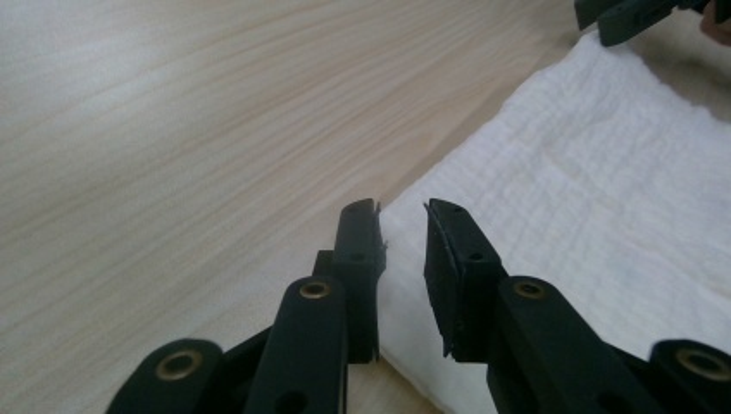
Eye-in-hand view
- In this image, which is closer: the towel at [587, 199] or the point at [250, 240]?
- the point at [250, 240]
- What is the Euclidean distance between the towel at [587, 199] and the point at [669, 78] in inches? No need to be exact.
- 8 inches
- Quick one: depth of the point at [519, 242] in inches? No need to be exact.
- 6 inches
- Depth to the point at [264, 116], please. Use inches. No need to be exact.
- 7 inches
- Tell me if the point at [462, 159] is farther away than the point at [669, 78].
- no
- Does the gap between the lens and the point at [361, 106] exceed 4 inches?
- yes
